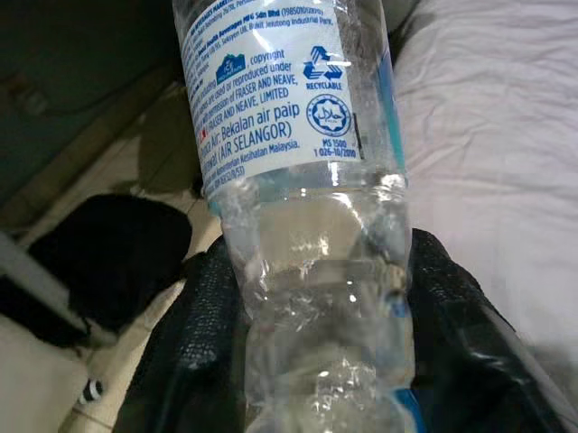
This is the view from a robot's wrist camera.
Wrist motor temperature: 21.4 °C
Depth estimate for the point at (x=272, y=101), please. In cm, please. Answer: It's 7.1 centimetres away.
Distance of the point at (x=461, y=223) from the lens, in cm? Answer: I'd say 31.5 centimetres.
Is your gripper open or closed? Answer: It seems to be closed around the bottle, with a dark finger on each side of it.
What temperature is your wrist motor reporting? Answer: My wrist motor is reporting 21.4 °C.
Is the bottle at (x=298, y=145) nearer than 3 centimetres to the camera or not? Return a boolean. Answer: False
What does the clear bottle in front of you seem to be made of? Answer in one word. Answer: Plastic
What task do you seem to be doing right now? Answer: I seem to be holding or picking up a bottle beside a white sheet.
